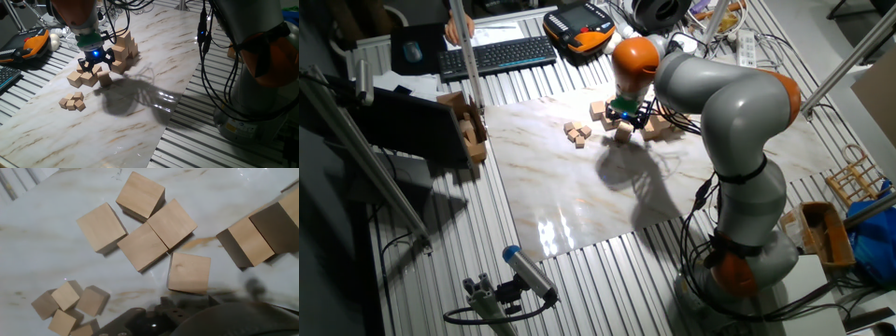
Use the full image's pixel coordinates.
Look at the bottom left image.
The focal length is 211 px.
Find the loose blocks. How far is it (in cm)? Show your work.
Pixel: (149, 238)
Opposite edges: (128, 258), (157, 236)
Apparent size = sqrt((157 - 128)^2 + (258 - 236)^2) = 36 px
True size: about 4.8 cm
Distance = focal length * true size / apparent size = 211 * 4.8 / 36 = 28.1 cm
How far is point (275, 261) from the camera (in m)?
0.320
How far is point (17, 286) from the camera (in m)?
0.324
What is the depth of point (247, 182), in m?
0.330
